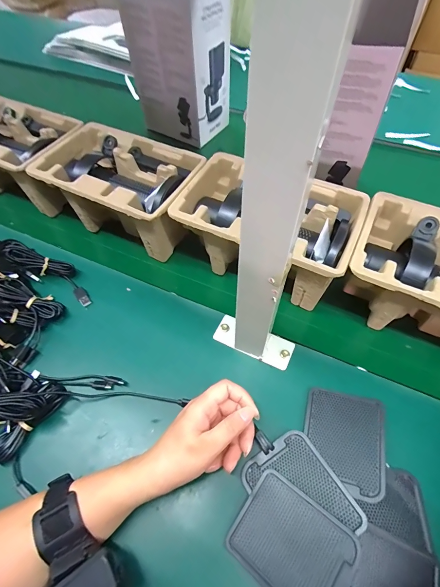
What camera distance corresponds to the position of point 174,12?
0.522 metres

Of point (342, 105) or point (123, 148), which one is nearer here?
point (342, 105)

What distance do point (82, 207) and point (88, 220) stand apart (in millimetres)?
38

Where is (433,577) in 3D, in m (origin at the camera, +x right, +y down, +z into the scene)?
(0.186, 0.247, 0.267)

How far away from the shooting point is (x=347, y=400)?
346mm

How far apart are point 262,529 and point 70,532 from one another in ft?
0.549

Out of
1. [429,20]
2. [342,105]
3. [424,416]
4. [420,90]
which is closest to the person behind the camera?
[424,416]

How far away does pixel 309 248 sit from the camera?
1.222 feet

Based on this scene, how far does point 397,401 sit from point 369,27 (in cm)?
49.2

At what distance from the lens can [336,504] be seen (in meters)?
0.287

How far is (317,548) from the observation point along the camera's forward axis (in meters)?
0.271

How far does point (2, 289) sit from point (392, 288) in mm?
474

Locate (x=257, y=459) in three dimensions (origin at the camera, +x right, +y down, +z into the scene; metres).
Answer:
(0.039, 0.173, 0.321)

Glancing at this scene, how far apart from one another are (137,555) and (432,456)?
0.327 m

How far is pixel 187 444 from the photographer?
272mm

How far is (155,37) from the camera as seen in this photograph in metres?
0.524

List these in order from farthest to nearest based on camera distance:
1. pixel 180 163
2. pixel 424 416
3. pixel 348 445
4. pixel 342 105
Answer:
1. pixel 180 163
2. pixel 342 105
3. pixel 424 416
4. pixel 348 445

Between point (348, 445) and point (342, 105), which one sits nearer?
point (348, 445)

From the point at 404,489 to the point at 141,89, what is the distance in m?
0.770

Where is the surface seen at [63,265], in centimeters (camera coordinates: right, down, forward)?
(-22.8, -4.1, 44.6)

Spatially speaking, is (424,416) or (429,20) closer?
(424,416)

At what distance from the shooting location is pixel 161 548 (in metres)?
0.295

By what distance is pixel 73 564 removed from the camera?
245mm
